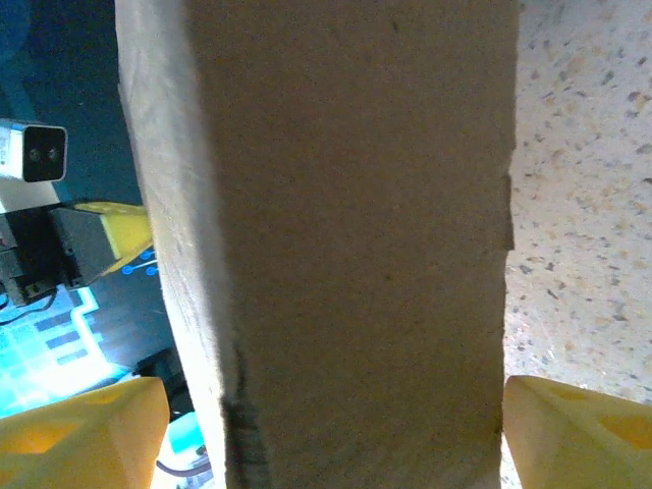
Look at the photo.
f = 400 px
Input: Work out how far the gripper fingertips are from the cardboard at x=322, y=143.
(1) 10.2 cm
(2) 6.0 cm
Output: (2)
